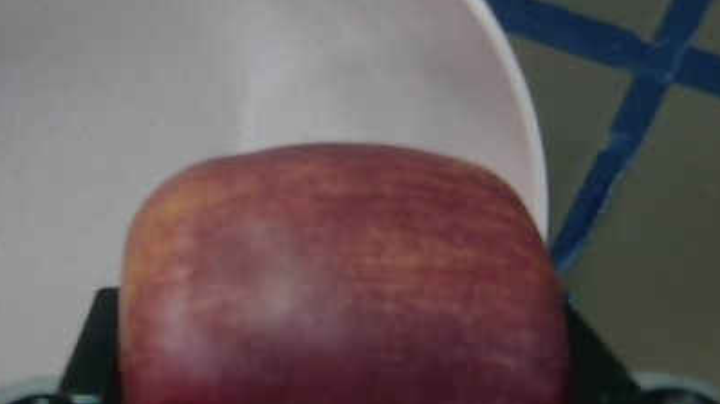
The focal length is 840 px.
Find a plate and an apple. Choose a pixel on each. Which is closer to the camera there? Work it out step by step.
Plate: at (56, 0), depth: about 19.4 cm
Apple: at (345, 329), depth: about 11.1 cm
Depths: 11.1 < 19.4
Closer to the camera: apple
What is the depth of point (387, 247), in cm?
11.5
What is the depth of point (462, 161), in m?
0.13
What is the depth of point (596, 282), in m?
0.23
